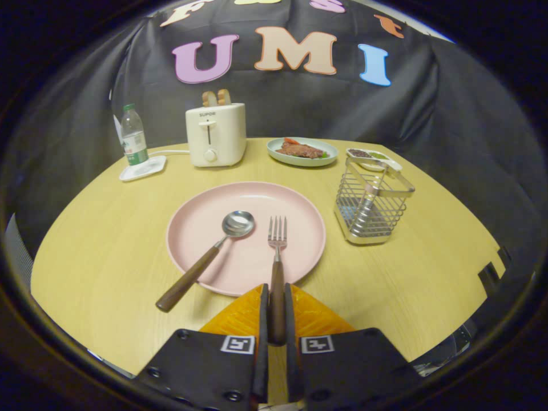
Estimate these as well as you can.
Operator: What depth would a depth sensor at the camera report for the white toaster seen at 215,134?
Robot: ~14.4 inches
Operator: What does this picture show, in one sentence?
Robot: It shows a gripper holding a fork over a pink plate with a spoon on it, on a table that also has a toaster, a bottle, a wire basket and some food.
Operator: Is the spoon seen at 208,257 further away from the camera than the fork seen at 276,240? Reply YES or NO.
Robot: NO
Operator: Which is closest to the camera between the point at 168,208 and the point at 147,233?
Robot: the point at 147,233
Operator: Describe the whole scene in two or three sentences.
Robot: A gripper holds a fork by its brown handle over a pink plate on a light wooden table, and a spoon with a brown handle rests on the plate. Around it are a white toaster with bread in it, a clear bottle with a green cap, a metal wire basket and dishes of food. Dark fabric hangs behind the table, with colorful letters on it.
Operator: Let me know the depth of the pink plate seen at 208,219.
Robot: ~10.5 inches
